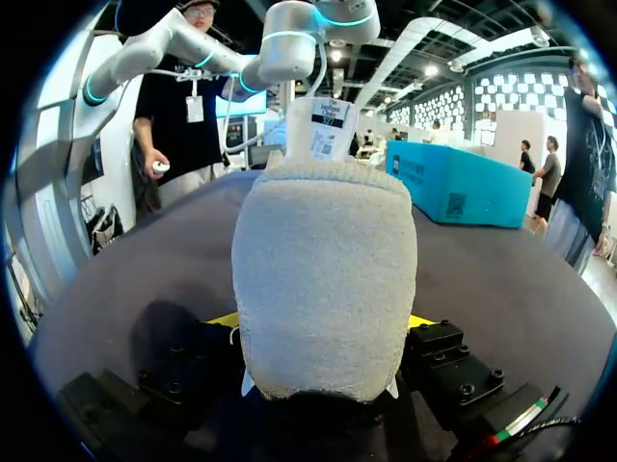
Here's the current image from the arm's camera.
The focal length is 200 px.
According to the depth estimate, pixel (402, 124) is 6.2 m from the camera.
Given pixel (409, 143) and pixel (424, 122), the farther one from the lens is pixel (424, 122).
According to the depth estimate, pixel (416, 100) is 6.1 m from the camera.
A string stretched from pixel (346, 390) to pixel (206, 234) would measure 0.3 m.
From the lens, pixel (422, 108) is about 6.0 m away.
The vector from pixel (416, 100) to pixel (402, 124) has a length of 1.6 m.
